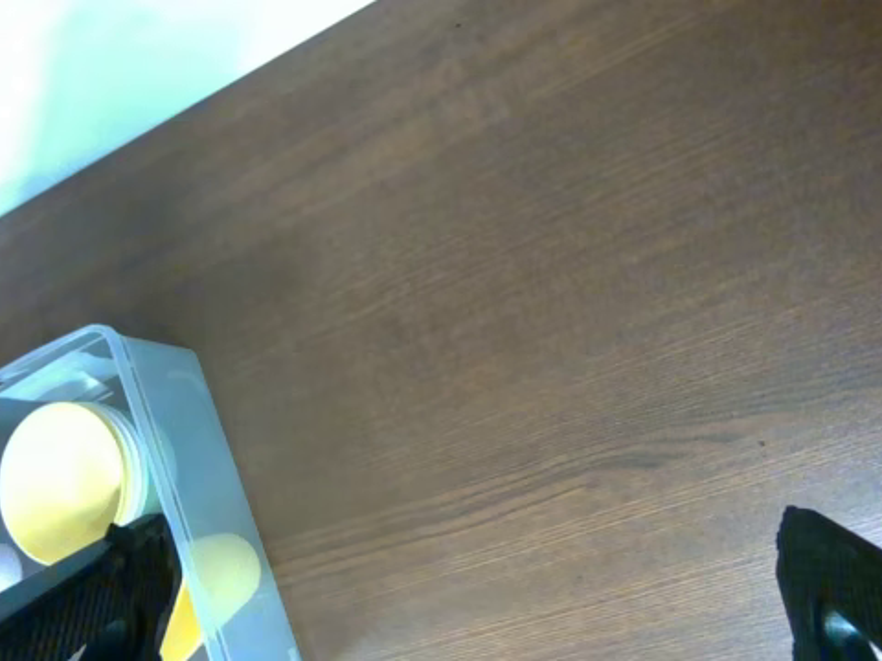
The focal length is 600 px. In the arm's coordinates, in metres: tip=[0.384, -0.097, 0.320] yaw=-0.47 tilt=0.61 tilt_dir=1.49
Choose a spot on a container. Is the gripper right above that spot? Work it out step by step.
Container: at (124, 358)
Going straight down, the gripper lands at: (588, 437)
Offset right in the image ≈ -0.308 m
Offset up in the image ≈ 0.052 m
Image right, in the arm's axes = (cos(yaw), sin(yaw)) = (cos(-0.47), sin(-0.47)) = (0.892, -0.453)
Image up, in the arm's axes = (-sin(yaw), cos(yaw)) = (0.453, 0.892)
Move = offset right × image right + offset up × image up = -0.308 × (0.892, -0.453) + 0.052 × (0.453, 0.892) = (-0.251, 0.186) m
Target = tip + move = (0.384, -0.097) + (-0.251, 0.186) = (0.133, 0.089) m
Distance to move = √((-0.251)² + 0.186²) = 0.312 m
Lined up (within 0.02 m)? 0.312 ≥ 0.02, so no
